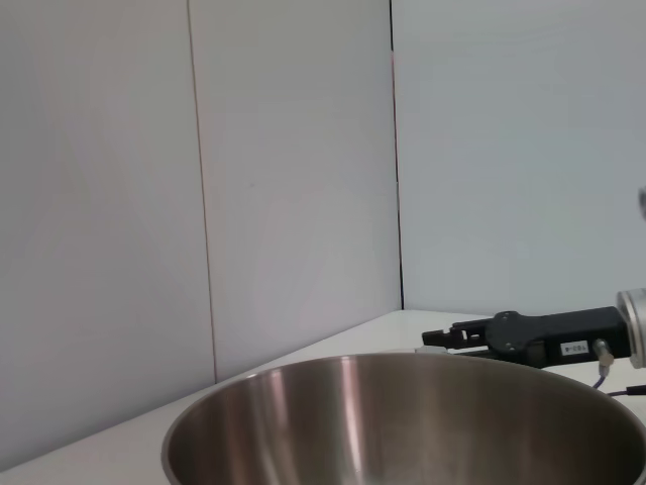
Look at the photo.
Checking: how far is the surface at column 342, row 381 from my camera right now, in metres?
The depth is 0.401m.
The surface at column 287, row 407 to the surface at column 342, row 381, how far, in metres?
It comes to 0.041m.
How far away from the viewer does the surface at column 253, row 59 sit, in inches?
About 27.4in from the camera.
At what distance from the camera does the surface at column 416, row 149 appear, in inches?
36.1in from the camera.
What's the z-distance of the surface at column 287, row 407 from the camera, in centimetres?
The camera is 38.4cm from the surface at column 287, row 407.
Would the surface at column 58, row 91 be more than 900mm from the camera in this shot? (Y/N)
N.
